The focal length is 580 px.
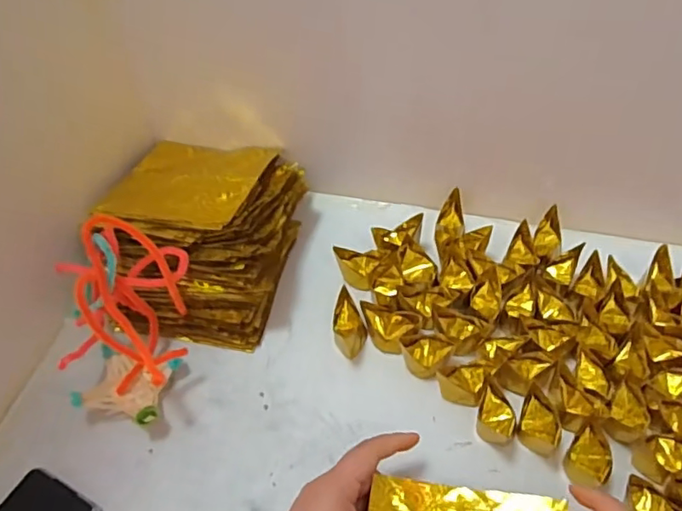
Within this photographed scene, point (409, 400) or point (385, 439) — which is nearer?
point (385, 439)

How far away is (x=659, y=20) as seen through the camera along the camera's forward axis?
63.8cm

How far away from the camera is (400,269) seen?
1.862ft

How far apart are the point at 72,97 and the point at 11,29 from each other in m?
0.08

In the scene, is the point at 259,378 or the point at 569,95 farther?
the point at 569,95

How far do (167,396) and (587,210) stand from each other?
1.700ft

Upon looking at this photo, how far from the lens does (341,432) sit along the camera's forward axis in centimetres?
49.4

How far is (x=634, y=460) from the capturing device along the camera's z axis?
17.77 inches

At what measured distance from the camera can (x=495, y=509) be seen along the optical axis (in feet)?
1.37

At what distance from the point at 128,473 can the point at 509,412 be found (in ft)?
1.09

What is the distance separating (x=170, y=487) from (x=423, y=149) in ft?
1.61

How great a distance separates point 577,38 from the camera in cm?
68.2

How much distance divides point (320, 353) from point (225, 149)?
27.2 centimetres

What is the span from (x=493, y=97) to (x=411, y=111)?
0.10 metres

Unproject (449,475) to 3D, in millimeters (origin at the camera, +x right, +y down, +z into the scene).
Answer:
(92, 186, 461)

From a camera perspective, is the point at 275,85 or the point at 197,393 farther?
the point at 275,85

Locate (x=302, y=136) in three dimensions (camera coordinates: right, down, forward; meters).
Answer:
(-0.045, -0.140, 0.724)

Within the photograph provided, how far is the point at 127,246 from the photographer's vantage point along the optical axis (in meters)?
0.56

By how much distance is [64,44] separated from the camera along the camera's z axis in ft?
1.64

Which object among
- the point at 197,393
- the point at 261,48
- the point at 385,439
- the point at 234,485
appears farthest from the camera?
the point at 261,48

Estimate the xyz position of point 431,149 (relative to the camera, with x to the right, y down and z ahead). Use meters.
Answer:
(0.116, -0.130, 0.743)

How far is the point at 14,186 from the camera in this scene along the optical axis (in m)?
0.46

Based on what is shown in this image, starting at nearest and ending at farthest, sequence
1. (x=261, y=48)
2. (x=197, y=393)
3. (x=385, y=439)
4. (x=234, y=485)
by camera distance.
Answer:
1. (x=385, y=439)
2. (x=234, y=485)
3. (x=197, y=393)
4. (x=261, y=48)
